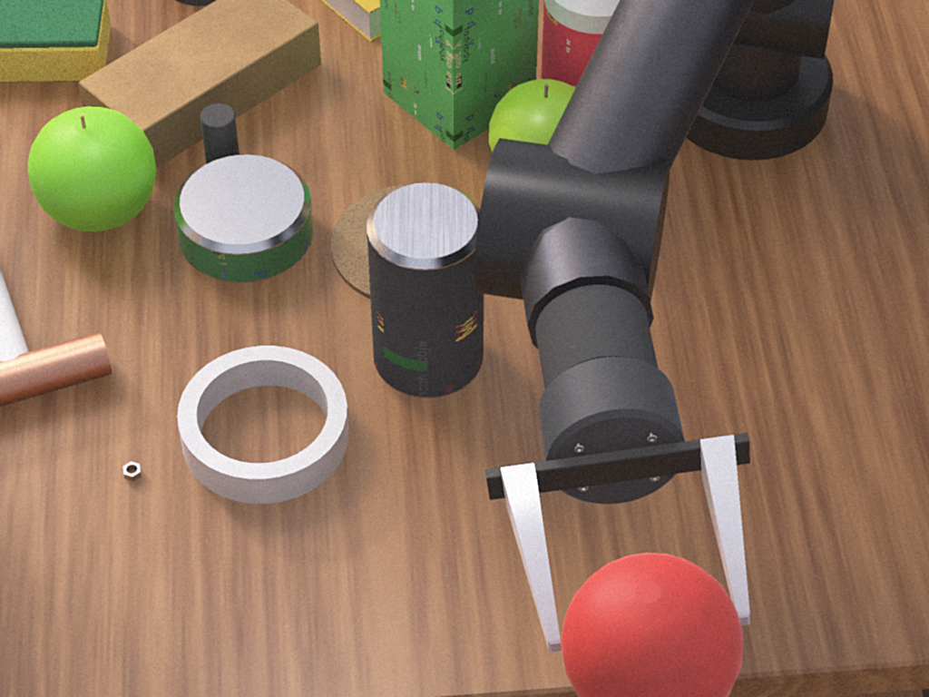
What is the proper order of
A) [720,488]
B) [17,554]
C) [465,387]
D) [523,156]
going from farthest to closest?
[465,387]
[17,554]
[523,156]
[720,488]

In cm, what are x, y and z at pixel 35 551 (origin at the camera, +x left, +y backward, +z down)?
(24.0, -117.9, 11.4)

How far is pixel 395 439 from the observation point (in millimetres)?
1229

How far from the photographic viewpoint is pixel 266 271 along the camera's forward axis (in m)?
1.30

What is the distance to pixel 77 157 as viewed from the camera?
1282 millimetres

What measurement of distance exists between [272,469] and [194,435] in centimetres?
5.2

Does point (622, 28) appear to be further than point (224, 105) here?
No

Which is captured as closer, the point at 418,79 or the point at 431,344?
the point at 431,344

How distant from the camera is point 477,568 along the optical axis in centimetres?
117.1

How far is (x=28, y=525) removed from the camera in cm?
119.0

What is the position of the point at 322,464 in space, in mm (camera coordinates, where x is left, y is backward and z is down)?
(81, -1197, 66)

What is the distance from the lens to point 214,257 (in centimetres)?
128.8

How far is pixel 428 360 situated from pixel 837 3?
0.46 m

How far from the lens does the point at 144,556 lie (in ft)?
3.86

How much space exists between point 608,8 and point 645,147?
267 mm

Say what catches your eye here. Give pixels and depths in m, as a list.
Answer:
- nut (130, 467): 1.213 m
- can (244, 219): 1.294 m

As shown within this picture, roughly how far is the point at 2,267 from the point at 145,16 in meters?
0.24

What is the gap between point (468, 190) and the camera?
135.9 centimetres
